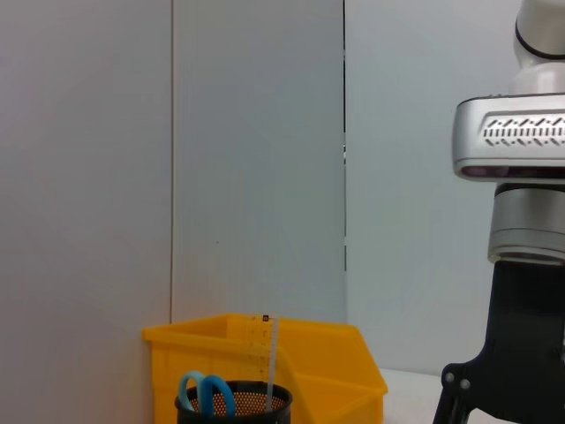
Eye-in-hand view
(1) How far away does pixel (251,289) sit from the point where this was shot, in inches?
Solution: It's about 28.5 in away.
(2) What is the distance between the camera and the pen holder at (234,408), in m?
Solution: 0.345 m or so.
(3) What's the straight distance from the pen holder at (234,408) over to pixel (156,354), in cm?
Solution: I get 24.1 cm.
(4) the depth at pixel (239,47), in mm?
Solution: Looks like 715 mm.
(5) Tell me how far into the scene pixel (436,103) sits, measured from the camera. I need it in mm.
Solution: Close to 864 mm.
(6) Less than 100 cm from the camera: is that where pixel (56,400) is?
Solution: yes
